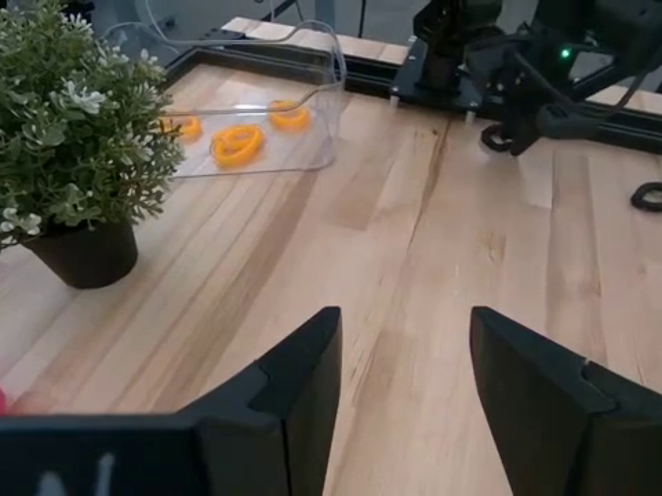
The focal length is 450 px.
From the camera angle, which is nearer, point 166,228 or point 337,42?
point 166,228

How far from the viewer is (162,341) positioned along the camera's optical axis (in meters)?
0.366

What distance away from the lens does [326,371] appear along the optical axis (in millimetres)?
84

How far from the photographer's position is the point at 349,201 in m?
0.481

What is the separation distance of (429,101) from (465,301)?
0.324 meters

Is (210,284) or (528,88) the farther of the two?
(528,88)

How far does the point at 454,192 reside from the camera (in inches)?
19.42

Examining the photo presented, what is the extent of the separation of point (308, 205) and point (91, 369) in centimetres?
24.3

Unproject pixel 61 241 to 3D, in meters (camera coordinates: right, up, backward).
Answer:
(-0.196, 0.004, -0.342)

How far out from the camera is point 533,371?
0.229 feet

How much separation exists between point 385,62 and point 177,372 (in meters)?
0.531

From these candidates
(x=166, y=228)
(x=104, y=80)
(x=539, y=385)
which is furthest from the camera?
(x=166, y=228)

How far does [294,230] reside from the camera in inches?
17.75

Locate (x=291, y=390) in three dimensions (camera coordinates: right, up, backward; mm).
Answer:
(-6, -21, -66)

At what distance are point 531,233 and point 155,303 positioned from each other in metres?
0.367

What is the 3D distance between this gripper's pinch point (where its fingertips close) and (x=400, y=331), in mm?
269

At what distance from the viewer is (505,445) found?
8.2cm

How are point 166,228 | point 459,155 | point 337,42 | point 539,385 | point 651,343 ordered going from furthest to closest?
point 337,42
point 459,155
point 166,228
point 651,343
point 539,385

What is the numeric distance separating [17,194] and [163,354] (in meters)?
0.150

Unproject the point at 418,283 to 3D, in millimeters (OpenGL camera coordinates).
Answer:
(81, -32, -404)

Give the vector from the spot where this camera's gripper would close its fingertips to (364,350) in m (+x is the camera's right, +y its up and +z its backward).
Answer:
(0.008, -0.062, -0.249)

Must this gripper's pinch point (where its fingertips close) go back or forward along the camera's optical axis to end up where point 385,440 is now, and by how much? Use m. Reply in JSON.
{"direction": "forward", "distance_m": 0.201}

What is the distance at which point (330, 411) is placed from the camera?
0.089 m

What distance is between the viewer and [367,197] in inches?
19.16

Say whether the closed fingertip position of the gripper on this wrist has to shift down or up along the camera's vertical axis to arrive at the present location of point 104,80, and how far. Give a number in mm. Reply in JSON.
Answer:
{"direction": "up", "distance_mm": 129}

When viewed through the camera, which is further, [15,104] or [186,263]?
[186,263]

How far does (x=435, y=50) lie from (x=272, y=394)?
0.592m
